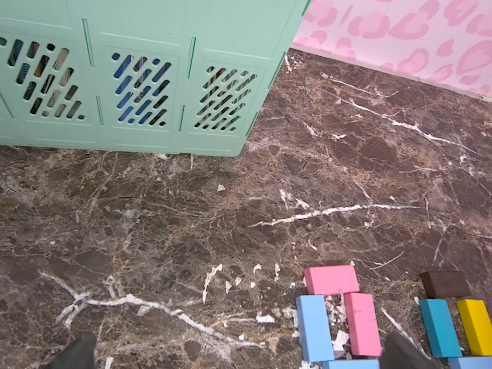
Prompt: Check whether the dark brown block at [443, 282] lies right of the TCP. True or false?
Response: true

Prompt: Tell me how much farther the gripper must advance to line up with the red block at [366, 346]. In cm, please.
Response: Around 15.1cm to go.

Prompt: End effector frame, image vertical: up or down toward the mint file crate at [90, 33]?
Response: The answer is up.

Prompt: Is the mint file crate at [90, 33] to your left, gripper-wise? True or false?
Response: true

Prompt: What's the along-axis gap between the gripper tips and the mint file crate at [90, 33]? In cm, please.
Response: 19.1cm from the fingertips.

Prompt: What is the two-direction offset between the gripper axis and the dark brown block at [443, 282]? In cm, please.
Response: It's 27.1cm to the right and 20.2cm down in the gripper's frame.

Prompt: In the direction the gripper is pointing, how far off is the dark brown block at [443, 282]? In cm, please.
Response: It's 23.5cm.

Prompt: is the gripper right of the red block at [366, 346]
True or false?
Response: false

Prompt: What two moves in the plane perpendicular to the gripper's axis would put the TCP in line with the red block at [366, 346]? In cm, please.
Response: The alignment correction needed for the red block at [366, 346] in the gripper's frame is 13.7cm to the right and 20.4cm down.

